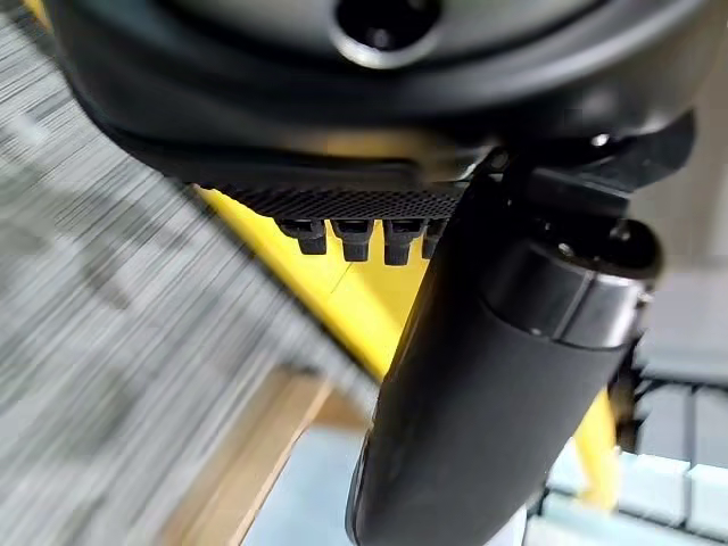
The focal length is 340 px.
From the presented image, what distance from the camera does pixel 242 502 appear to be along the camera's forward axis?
55.9 centimetres

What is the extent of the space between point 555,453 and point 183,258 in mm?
739

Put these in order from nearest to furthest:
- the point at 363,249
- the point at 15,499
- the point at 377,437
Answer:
the point at 377,437
the point at 363,249
the point at 15,499

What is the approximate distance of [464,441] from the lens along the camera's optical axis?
0.199ft

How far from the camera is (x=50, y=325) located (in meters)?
0.529

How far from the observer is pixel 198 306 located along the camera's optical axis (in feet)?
2.251

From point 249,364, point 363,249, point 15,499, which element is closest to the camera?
point 363,249

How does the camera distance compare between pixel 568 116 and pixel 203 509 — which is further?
pixel 203 509

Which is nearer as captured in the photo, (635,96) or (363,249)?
(635,96)

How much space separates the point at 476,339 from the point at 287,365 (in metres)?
0.849

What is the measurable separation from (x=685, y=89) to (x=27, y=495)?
803 millimetres

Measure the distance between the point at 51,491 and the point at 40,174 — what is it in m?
0.490

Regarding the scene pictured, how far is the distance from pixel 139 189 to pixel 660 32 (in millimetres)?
758

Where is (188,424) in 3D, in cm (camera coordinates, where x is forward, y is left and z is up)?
(67.4, 37.4, -27.0)

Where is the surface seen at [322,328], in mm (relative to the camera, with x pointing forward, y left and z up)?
(929, 156, -113)

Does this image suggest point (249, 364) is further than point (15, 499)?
Yes

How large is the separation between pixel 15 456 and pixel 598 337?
75.7cm

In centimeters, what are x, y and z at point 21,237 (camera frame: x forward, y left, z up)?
(50.9, 53.5, 7.3)

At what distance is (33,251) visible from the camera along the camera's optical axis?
0.519m

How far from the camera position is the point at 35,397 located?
51.3 cm

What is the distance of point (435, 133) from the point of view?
0.164 ft

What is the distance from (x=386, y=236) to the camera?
0.445 ft

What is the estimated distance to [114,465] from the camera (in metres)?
0.586
